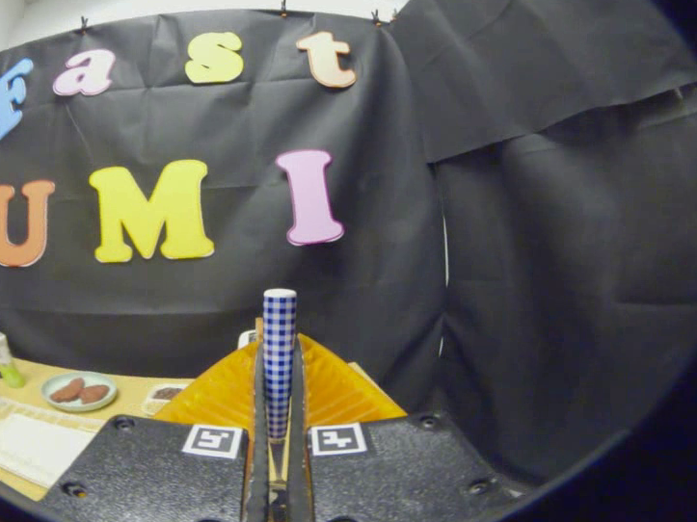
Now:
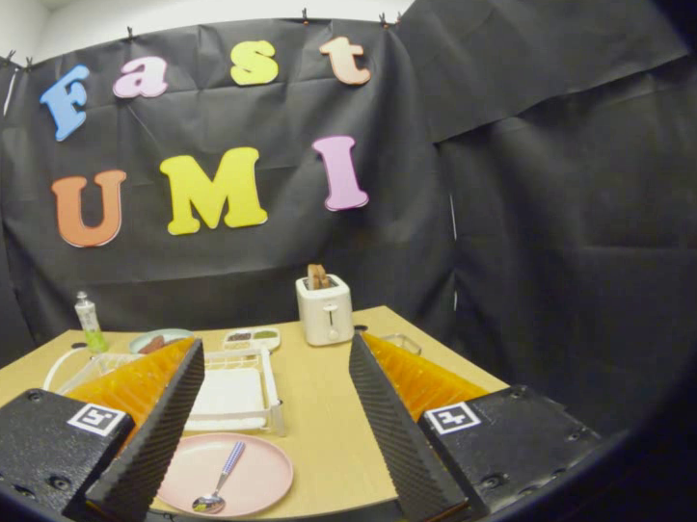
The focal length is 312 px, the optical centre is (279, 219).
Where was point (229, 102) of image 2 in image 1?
[179, 104]
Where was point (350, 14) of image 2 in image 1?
[338, 9]
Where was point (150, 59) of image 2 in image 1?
[99, 52]
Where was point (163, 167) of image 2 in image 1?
[93, 179]
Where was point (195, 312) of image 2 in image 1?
[127, 355]
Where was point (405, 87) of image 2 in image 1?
[397, 95]
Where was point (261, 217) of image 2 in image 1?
[206, 248]
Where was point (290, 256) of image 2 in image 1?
[240, 299]
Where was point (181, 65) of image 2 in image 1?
[131, 59]
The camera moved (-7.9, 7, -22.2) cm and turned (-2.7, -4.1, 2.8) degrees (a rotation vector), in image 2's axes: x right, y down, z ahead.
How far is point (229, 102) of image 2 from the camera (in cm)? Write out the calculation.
Same point in image 1: (179, 104)
Lens distortion: too large to triangulate
Depth ≈ 108.0 cm
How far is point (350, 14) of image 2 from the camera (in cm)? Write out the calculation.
Same point in image 1: (338, 9)
Lens distortion: too large to triangulate
Depth ≈ 116.0 cm
